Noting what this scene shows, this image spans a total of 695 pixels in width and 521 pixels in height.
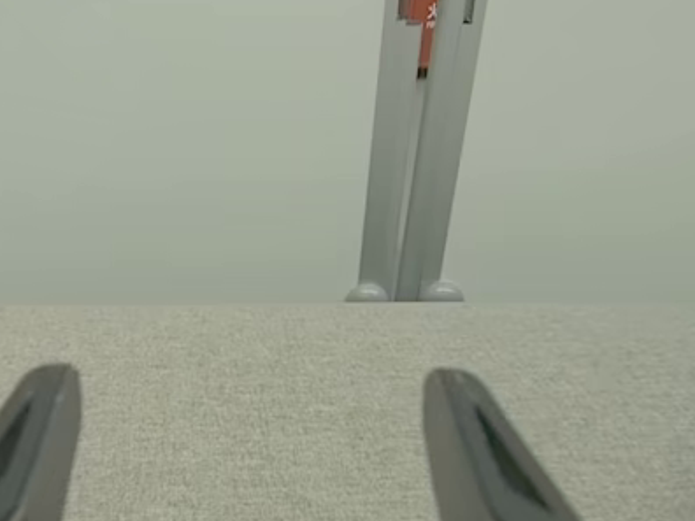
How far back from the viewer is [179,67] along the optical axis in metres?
0.685

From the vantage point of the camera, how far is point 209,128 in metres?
0.709

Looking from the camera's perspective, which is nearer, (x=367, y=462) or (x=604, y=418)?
(x=367, y=462)

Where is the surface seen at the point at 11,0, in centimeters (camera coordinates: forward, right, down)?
(64.2, -25.4, -19.9)

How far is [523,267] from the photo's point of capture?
2.668ft

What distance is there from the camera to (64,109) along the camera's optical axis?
68.1 cm

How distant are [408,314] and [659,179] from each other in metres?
0.433

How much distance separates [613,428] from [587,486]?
0.046 m

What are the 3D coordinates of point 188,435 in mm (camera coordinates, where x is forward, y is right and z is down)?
(326, -61, 68)

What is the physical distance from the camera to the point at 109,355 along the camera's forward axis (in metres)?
0.385

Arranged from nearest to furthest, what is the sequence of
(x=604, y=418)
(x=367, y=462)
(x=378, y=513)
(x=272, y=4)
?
(x=378, y=513)
(x=367, y=462)
(x=604, y=418)
(x=272, y=4)

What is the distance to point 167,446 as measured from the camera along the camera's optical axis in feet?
1.045

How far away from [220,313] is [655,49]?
0.482 meters

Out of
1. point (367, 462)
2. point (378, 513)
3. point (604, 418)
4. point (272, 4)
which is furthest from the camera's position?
point (272, 4)

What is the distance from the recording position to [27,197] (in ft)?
2.308

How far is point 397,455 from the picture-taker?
327mm

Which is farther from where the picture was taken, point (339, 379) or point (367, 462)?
point (339, 379)

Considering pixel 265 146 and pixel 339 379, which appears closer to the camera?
pixel 339 379

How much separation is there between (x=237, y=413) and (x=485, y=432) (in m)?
0.258

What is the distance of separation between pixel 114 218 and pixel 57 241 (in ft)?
0.182

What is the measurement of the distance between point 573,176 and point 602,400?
17.05 inches

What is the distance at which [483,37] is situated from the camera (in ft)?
2.366

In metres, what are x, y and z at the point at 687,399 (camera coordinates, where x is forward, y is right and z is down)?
(0.386, 0.146, 0.061)
